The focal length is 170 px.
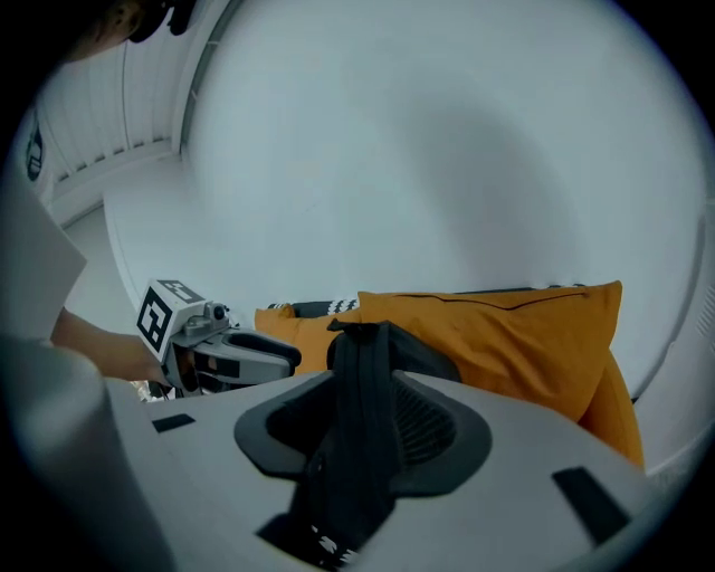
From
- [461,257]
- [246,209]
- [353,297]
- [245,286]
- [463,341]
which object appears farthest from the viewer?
[245,286]

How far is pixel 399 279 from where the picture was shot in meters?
0.528

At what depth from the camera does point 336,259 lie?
640 millimetres

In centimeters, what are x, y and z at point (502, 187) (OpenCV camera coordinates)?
(31.0, -21.5, 27.0)

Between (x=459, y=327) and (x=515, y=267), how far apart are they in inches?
9.11

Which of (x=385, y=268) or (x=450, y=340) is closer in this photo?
(x=450, y=340)

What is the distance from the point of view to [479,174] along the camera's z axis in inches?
11.23

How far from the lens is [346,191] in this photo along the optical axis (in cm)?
48.6

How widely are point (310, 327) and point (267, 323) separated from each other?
440 millimetres

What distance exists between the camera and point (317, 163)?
0.489 m

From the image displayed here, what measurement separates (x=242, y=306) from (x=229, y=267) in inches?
16.69

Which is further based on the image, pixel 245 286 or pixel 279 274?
pixel 245 286

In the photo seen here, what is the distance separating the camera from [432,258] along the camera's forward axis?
0.439 m

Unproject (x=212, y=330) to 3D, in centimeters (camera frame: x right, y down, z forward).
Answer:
(-17.4, 5.2, 16.2)

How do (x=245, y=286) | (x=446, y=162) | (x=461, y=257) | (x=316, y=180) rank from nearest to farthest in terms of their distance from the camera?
(x=446, y=162), (x=461, y=257), (x=316, y=180), (x=245, y=286)

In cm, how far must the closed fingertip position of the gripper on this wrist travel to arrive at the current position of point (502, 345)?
27.6

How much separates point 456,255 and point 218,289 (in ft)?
7.497

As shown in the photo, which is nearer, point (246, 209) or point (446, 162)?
point (446, 162)

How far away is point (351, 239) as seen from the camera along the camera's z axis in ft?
1.841

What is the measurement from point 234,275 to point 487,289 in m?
1.830

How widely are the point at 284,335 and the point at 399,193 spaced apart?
678 millimetres

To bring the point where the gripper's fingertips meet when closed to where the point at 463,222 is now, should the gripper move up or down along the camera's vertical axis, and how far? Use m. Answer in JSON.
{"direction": "up", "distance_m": 0.206}

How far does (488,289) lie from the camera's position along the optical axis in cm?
38.1

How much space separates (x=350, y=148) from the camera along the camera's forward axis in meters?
0.412

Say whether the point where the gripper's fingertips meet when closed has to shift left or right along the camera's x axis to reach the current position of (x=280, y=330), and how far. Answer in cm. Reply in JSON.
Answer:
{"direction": "left", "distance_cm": 34.2}

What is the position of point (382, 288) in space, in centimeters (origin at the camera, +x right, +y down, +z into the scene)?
(8.3, 0.8, 58.1)

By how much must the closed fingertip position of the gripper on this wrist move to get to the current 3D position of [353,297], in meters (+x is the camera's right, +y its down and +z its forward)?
(-0.014, -0.007, 0.574)
